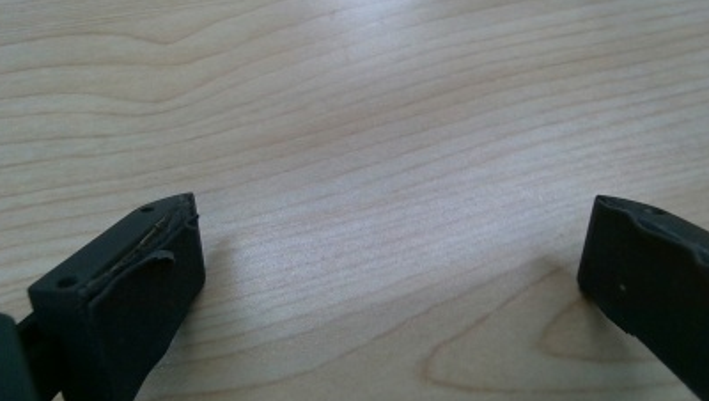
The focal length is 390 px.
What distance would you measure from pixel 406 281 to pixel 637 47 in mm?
112

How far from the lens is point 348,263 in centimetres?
9.8

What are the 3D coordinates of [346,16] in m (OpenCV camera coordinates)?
(-0.003, -0.064, 0.133)

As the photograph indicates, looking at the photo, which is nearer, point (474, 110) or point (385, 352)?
point (385, 352)

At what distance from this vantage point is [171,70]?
0.12 metres

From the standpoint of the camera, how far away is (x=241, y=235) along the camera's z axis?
10.1 cm

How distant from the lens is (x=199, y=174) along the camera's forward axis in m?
0.11

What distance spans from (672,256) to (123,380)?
9.2cm

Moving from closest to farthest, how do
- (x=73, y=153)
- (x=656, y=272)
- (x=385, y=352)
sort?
(x=656, y=272) → (x=385, y=352) → (x=73, y=153)

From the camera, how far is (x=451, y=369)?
87 mm

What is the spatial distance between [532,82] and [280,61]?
0.08 m

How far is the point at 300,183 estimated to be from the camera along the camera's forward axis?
0.351 feet

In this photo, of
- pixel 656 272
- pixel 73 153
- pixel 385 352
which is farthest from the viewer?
pixel 73 153

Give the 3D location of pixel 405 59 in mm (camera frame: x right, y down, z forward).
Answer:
(16, -46, 125)

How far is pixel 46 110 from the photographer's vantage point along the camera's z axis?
117 mm

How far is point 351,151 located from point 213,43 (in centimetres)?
6.3

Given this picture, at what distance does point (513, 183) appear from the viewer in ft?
0.35

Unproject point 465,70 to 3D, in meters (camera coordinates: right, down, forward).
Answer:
(0.035, -0.042, 0.123)

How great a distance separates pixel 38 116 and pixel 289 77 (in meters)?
0.08

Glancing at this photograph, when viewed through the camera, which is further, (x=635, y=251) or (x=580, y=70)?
(x=580, y=70)

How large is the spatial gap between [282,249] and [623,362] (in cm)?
8.5

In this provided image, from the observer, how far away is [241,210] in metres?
0.10

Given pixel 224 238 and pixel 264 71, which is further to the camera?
pixel 264 71
